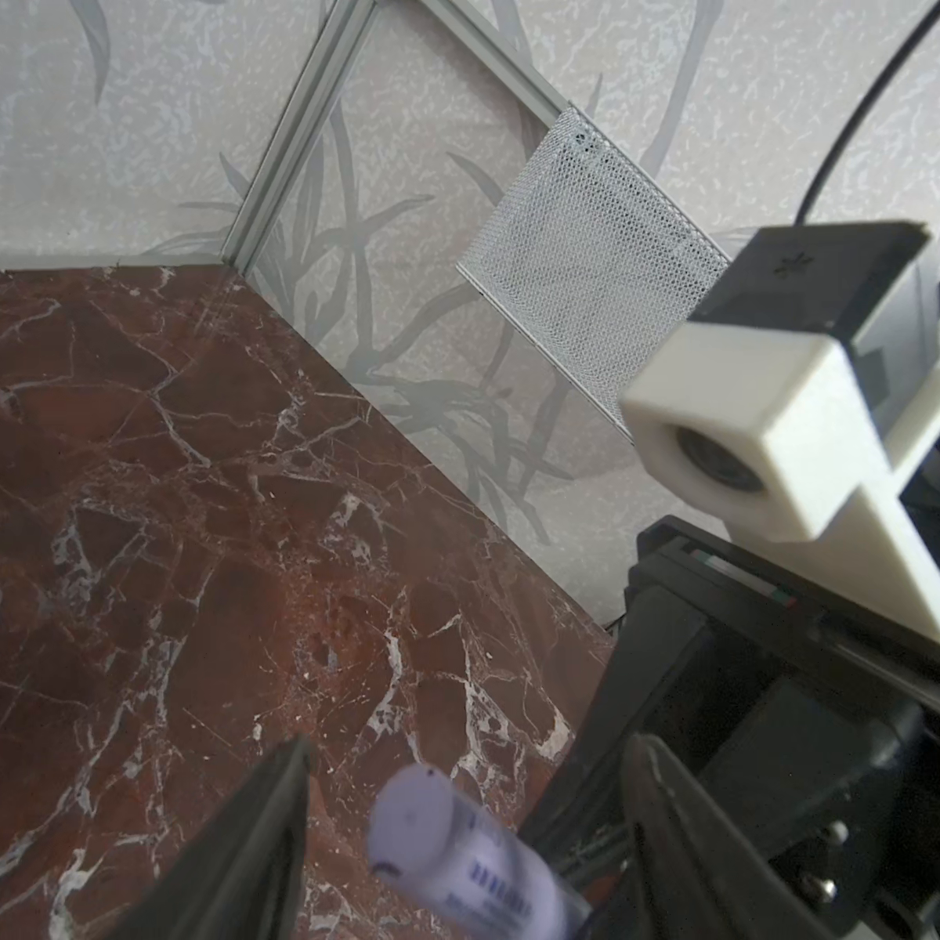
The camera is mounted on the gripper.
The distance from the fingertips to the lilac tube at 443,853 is 16 mm.
